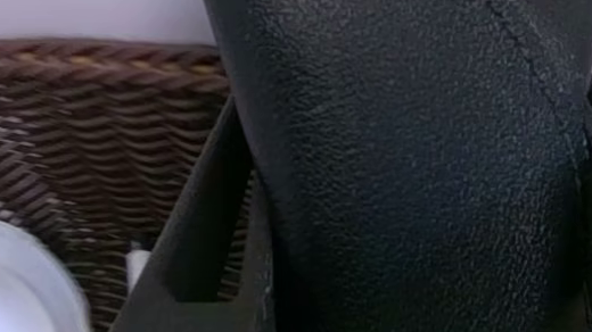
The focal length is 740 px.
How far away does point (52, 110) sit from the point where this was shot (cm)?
approximately 24.9 cm

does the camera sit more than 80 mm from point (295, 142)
yes

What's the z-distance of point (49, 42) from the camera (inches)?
approximately 9.4 in

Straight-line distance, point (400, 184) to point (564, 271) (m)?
approximately 0.032 m

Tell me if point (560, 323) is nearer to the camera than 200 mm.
yes

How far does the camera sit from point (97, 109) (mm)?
approximately 243 mm

